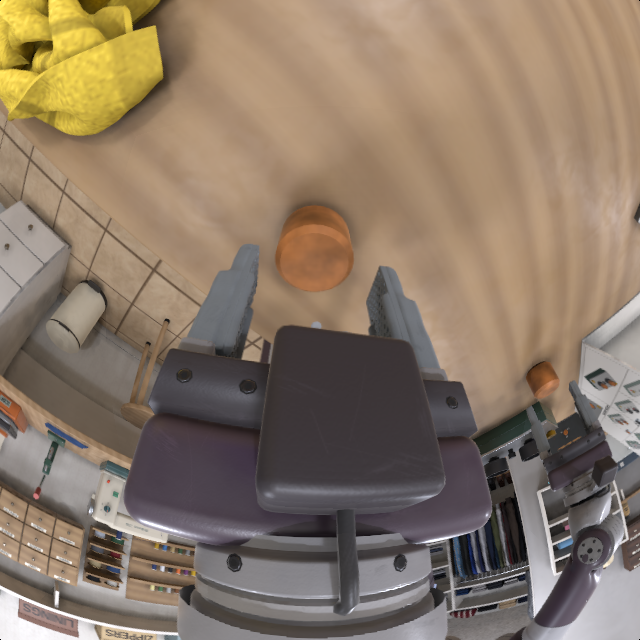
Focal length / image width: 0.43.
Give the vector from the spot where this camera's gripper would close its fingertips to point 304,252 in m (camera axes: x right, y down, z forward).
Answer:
(-0.007, -0.014, 0.002)

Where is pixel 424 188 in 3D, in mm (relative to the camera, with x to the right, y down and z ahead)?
(74, -93, 167)

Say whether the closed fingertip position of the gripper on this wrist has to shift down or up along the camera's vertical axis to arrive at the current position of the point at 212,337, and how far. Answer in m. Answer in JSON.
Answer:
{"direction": "down", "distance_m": 0.032}

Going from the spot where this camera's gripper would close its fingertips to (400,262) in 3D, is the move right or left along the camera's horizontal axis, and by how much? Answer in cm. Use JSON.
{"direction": "right", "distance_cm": 6.7}

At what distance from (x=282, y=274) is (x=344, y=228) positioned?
4.9 centimetres

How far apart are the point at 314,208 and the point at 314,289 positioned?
5.4 centimetres

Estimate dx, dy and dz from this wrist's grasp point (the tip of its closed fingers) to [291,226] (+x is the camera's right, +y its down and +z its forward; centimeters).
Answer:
(-1.5, -3.0, 0.2)

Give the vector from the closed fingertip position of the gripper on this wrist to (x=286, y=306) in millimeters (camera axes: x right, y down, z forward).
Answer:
(-28, 14, 86)

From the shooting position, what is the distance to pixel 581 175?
135 mm

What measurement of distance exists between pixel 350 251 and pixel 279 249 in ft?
0.140

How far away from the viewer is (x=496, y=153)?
0.141m

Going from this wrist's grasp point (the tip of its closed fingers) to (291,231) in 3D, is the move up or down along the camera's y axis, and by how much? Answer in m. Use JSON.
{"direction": "up", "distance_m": 0.025}

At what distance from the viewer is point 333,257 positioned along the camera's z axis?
0.527 feet

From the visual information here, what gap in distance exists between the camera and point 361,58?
107 millimetres

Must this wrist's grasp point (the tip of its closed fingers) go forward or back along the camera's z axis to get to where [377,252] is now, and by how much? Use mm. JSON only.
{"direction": "forward", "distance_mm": 48}

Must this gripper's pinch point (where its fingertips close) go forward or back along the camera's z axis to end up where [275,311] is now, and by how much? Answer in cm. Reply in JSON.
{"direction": "forward", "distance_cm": 9.0}

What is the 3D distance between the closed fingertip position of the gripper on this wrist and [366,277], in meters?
0.077

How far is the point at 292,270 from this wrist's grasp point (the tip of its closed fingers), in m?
0.019

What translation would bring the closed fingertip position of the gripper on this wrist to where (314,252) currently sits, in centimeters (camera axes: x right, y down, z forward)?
(-0.1, -1.4, 0.2)

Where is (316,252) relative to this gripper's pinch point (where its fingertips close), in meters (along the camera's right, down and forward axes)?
(0.000, -0.014, 0.002)
